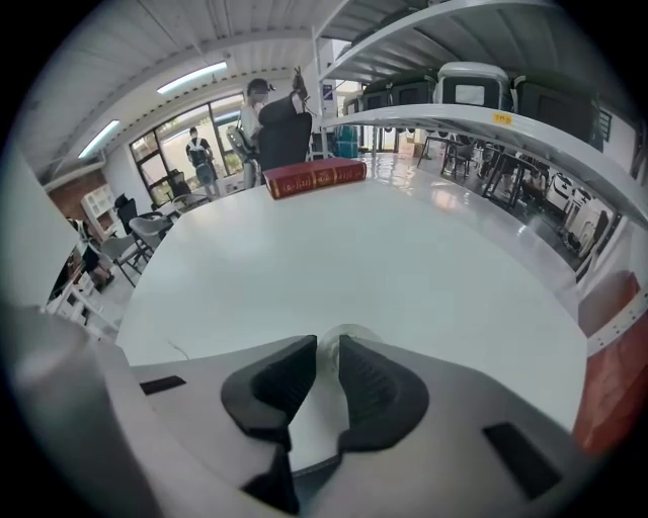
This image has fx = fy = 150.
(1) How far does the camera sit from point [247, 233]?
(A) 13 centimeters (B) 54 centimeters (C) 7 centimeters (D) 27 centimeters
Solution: D
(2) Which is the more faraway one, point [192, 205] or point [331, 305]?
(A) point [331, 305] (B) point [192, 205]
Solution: B
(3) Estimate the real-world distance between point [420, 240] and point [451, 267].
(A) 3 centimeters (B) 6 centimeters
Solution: B
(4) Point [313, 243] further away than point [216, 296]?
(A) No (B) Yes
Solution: B
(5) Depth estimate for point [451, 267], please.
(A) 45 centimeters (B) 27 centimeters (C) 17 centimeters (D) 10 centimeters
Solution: C
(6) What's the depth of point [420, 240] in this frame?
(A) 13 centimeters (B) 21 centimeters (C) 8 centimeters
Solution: B
